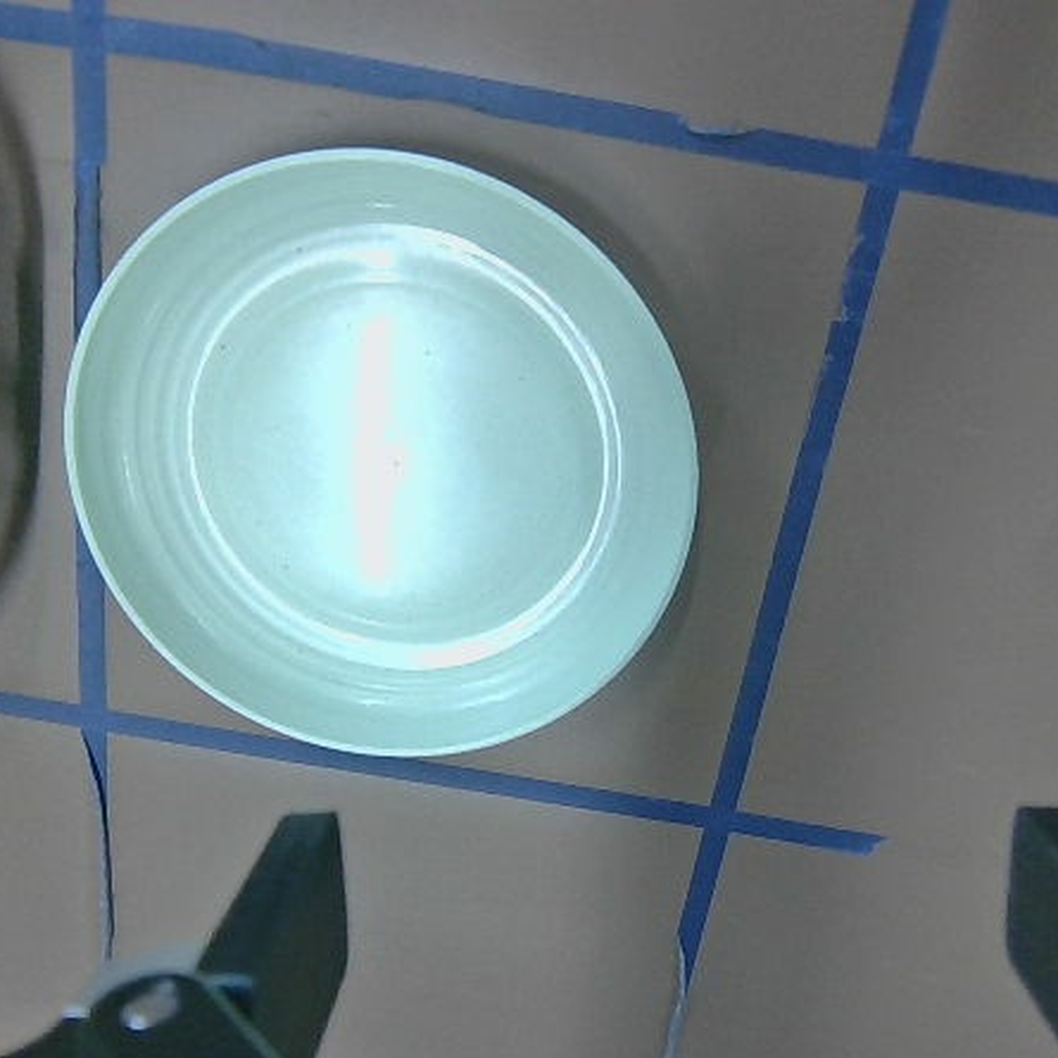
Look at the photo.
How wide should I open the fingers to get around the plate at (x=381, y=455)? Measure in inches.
8
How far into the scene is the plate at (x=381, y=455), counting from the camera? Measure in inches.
14
